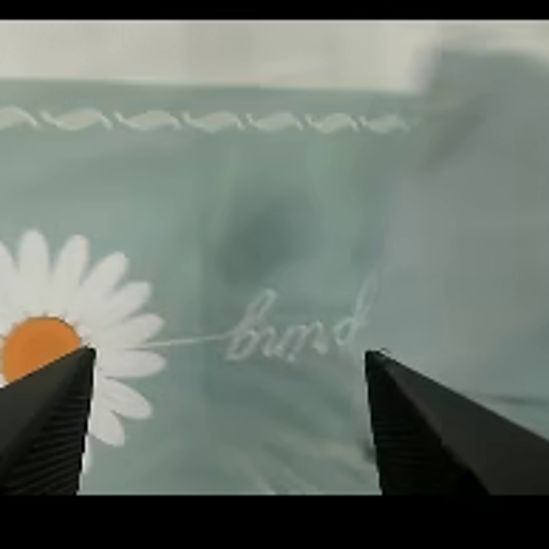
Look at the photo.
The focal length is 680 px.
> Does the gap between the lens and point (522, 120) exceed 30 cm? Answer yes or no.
yes
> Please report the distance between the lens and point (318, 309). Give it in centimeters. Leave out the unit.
37.8
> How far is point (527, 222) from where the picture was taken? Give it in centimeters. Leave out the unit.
44.5
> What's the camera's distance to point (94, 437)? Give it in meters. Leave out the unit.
0.324
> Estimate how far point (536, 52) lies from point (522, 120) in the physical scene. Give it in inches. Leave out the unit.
1.8
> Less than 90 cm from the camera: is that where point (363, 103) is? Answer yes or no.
yes
